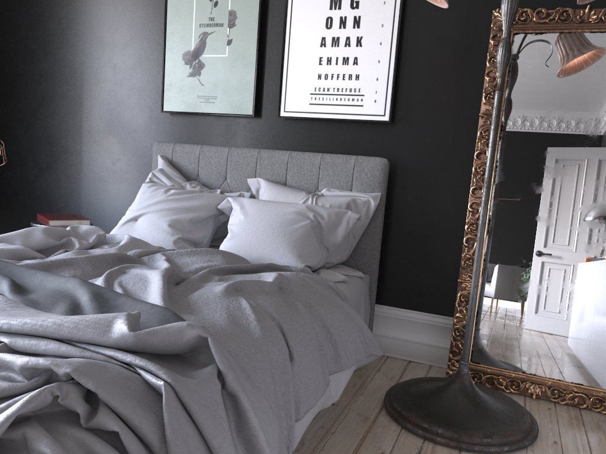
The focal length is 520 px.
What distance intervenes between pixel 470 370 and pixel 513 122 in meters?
1.48

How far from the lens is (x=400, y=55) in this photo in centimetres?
330

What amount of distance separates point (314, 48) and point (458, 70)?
94 cm

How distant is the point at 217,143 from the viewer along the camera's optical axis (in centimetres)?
386

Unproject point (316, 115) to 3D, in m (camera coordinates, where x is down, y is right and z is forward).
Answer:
(-0.81, 0.09, 3.50)

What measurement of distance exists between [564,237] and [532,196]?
287 mm

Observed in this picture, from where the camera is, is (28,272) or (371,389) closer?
(28,272)

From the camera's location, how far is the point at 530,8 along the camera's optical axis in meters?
3.00

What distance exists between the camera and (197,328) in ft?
4.65

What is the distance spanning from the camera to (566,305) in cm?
294

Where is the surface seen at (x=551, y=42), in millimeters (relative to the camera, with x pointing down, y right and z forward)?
(-1096, 1392, 2942)

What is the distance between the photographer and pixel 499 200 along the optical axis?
3.06 metres

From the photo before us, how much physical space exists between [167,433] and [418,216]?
247cm

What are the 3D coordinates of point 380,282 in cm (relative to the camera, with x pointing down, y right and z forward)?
(30, 52, 350)

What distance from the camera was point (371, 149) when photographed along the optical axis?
343 centimetres

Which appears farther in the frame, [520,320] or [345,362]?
[520,320]

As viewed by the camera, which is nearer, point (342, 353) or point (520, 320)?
point (342, 353)

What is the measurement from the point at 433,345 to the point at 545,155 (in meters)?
1.34

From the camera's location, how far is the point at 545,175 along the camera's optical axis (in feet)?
9.72

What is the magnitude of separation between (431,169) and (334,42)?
1034 millimetres

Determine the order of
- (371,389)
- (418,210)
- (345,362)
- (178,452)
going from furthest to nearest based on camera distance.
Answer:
(418,210) → (371,389) → (345,362) → (178,452)

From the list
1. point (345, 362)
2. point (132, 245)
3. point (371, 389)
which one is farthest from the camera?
point (371, 389)

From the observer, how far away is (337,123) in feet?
11.5
